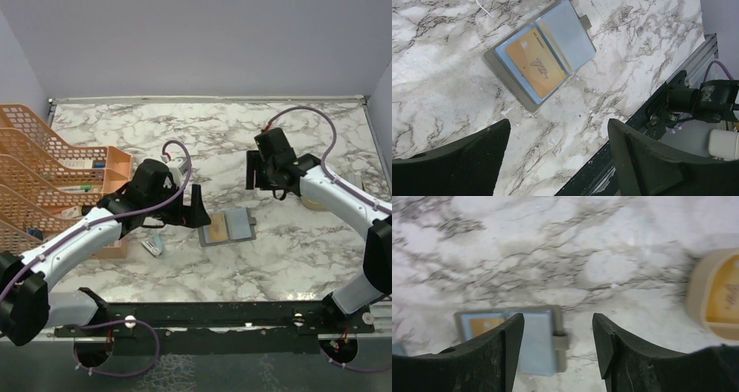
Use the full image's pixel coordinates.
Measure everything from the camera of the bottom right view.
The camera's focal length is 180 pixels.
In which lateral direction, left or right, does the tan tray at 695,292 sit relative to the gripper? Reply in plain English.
Horizontally, the tan tray at 695,292 is offset from the gripper to the right.
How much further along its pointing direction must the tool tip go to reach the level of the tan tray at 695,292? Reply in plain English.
Looking down the gripper's axis, the fingertips are behind the tan tray at 695,292 by 5.2 cm.
